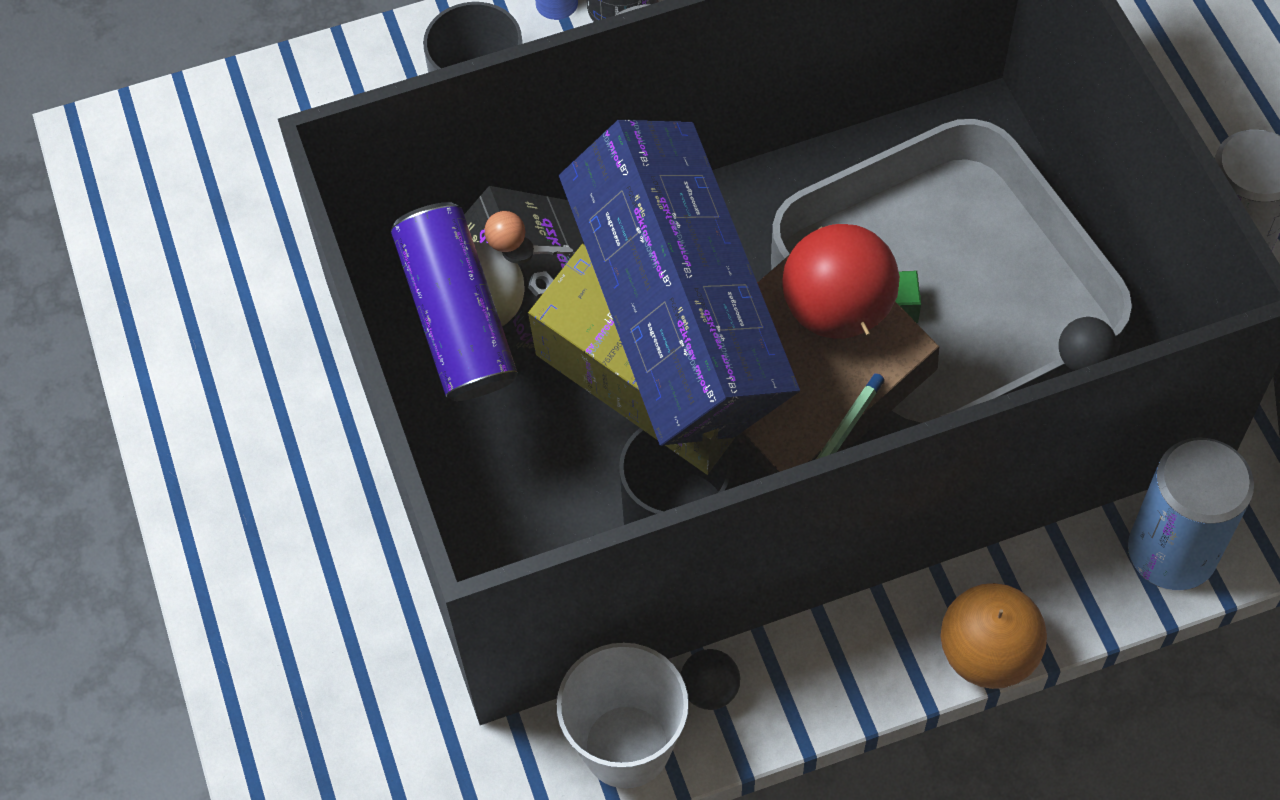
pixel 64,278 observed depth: 2.4 metres
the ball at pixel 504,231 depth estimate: 1.5 metres
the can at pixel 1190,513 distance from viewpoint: 1.4 metres
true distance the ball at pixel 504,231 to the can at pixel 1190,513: 0.5 metres
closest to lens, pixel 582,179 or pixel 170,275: pixel 582,179
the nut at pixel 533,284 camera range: 1.5 metres
